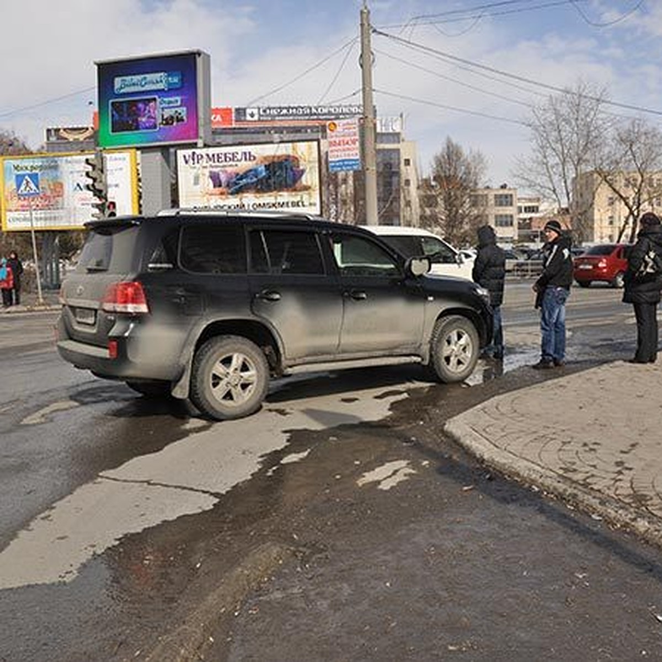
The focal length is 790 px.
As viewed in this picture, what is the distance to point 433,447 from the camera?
20.3 feet

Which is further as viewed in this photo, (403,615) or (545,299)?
(545,299)

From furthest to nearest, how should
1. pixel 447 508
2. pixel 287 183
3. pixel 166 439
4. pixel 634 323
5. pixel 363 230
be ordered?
pixel 287 183, pixel 634 323, pixel 363 230, pixel 166 439, pixel 447 508

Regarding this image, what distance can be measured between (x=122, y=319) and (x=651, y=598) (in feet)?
15.6

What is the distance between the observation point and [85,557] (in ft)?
13.8

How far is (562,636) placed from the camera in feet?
10.6

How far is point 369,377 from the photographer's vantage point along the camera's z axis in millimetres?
9594

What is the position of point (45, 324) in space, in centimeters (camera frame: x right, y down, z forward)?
(-719, -17, 1995)

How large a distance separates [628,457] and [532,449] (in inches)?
25.7

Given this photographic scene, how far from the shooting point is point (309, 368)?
25.5 feet

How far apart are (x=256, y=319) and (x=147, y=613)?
13.3 ft

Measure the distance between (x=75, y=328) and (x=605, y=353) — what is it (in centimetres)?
713

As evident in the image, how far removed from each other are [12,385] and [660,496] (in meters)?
7.65

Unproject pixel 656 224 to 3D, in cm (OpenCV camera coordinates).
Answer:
(368, -120, 896)

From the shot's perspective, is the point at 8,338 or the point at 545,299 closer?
the point at 545,299

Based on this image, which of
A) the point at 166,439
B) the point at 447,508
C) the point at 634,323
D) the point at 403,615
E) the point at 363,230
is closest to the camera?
the point at 403,615

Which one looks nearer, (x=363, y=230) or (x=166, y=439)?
(x=166, y=439)

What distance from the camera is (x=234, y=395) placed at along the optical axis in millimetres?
7328

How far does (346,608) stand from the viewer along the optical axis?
3.50 m

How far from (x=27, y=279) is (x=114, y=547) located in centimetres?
3506

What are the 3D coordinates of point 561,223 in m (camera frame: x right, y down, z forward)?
(2.92, -1.36, 10.01)

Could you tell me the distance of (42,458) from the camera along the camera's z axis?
20.3 ft

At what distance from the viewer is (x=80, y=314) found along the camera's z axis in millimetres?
7441
